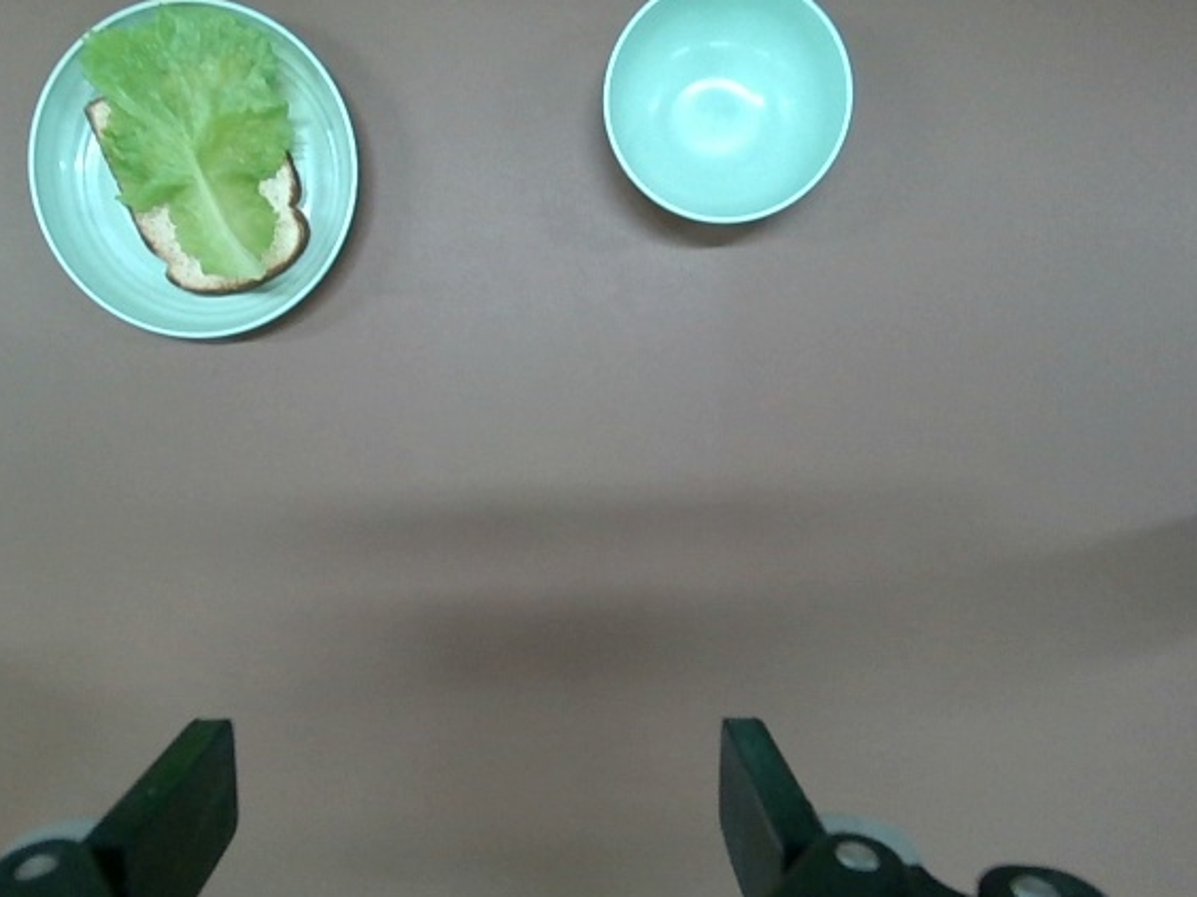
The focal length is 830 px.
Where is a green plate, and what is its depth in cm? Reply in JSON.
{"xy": [324, 109], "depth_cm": 49.3}
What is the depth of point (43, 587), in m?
0.54
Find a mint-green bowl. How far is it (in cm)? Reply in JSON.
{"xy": [728, 96], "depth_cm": 48.4}
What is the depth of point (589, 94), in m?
0.50
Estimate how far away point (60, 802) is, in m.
0.56
